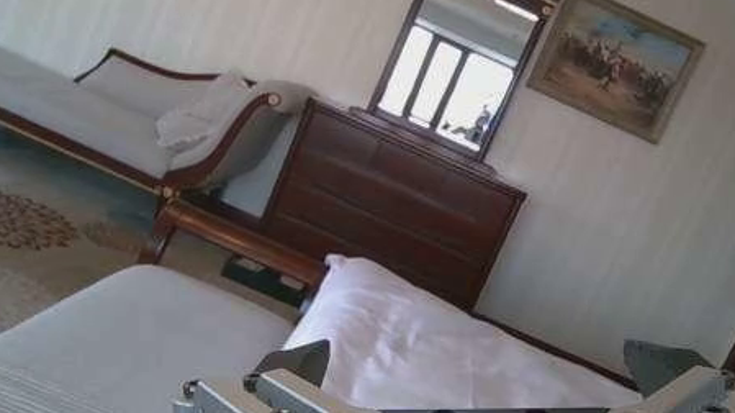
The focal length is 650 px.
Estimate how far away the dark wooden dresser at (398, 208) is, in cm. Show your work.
Physical size ≈ 112.5 cm
Edges: (285, 164), (500, 248)
Apparent size = √((500 − 285)² + (248 − 164)²) = 231 px
Depth = focal length × physical size / apparent size = 650 × 112.5 / 231 = 316.6 cm
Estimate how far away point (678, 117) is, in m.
3.550
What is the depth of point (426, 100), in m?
3.513
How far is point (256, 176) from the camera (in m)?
3.562
